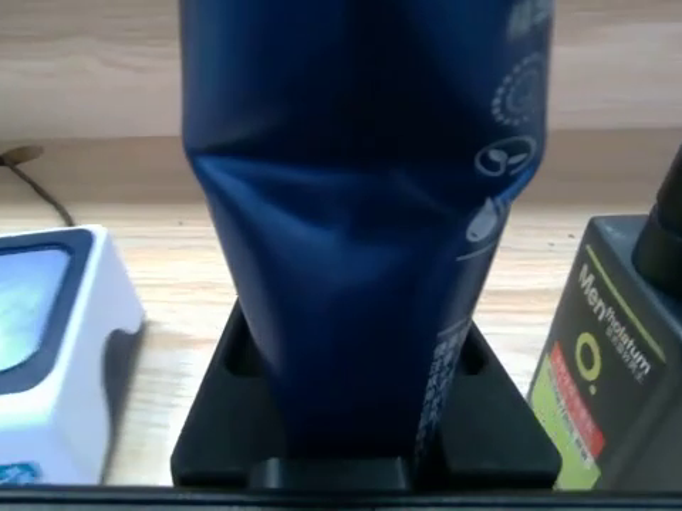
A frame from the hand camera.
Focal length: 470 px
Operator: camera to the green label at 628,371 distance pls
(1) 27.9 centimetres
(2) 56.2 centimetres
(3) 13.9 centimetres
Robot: (3) 13.9 centimetres
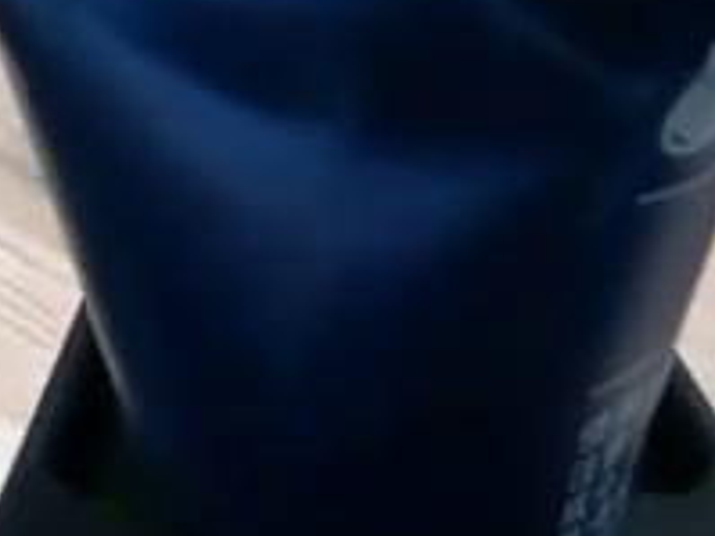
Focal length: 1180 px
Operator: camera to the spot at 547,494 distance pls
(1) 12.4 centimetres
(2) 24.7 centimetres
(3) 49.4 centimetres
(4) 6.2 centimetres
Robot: (4) 6.2 centimetres
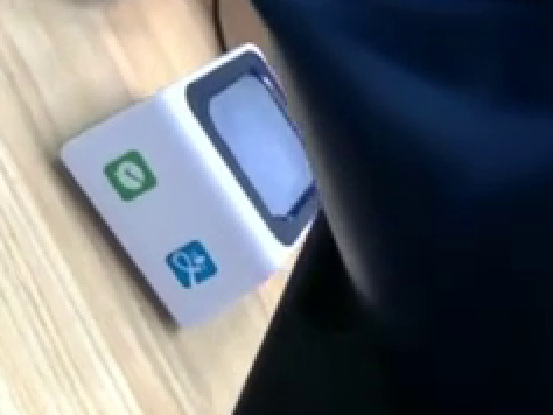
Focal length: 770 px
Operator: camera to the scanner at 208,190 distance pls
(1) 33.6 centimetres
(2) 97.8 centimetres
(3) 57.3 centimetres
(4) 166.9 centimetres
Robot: (1) 33.6 centimetres
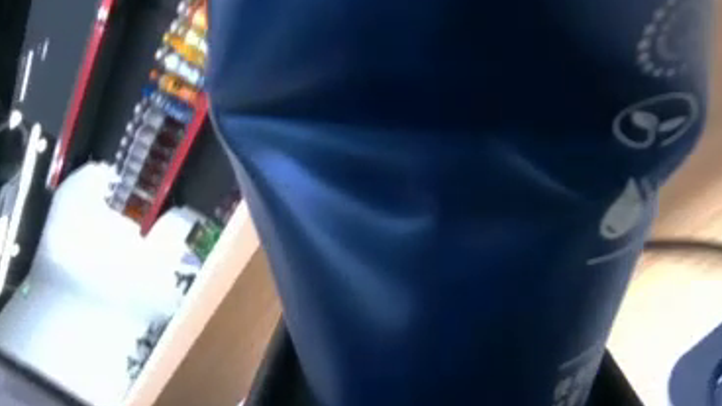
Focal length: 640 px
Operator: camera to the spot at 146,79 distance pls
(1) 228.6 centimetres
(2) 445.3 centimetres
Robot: (1) 228.6 centimetres
